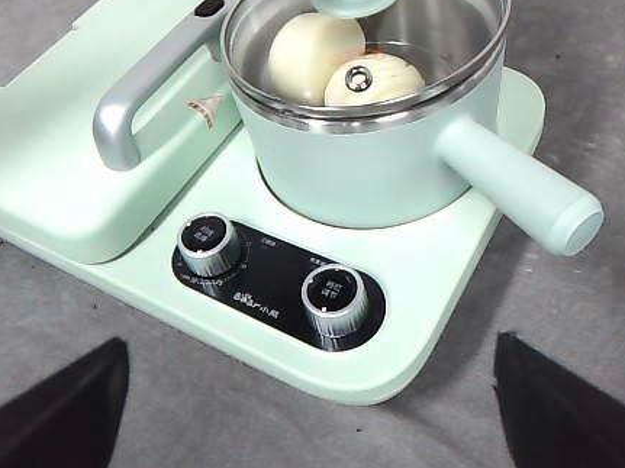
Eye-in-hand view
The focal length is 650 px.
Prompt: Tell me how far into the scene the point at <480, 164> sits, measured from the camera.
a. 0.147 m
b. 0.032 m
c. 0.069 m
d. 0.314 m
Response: d

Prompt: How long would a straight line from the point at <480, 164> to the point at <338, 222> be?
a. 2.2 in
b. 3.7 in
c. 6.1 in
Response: b

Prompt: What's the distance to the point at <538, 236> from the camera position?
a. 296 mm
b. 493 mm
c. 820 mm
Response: a

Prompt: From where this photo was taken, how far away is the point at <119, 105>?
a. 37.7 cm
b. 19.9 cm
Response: a

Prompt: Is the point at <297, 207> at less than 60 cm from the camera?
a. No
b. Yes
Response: b

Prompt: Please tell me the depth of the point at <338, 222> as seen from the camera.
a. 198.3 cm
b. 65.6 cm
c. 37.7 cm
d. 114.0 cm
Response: c

